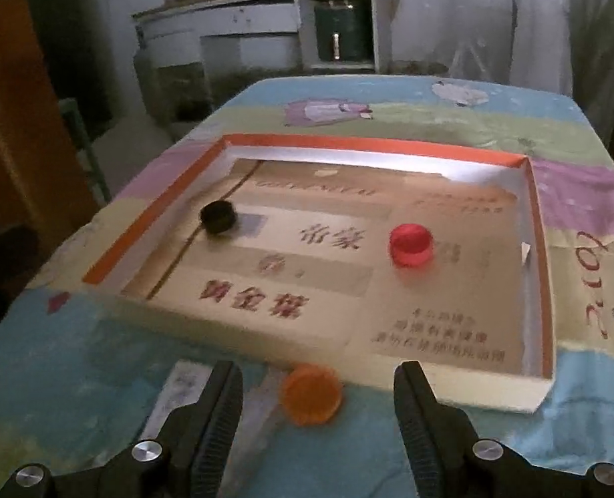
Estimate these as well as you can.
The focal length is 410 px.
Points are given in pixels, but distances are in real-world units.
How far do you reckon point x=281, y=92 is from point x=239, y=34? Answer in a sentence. It comes to 1499 mm.
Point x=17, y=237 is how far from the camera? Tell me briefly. 133 mm, roughly.
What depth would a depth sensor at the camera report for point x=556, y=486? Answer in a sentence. Its depth is about 63 mm.
